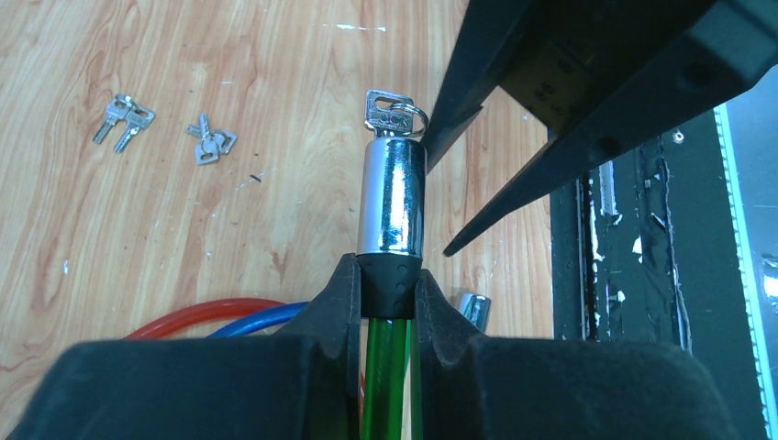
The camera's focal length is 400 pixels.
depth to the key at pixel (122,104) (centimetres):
31
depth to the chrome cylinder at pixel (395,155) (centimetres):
13
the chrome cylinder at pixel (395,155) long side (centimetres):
4
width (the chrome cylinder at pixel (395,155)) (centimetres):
2
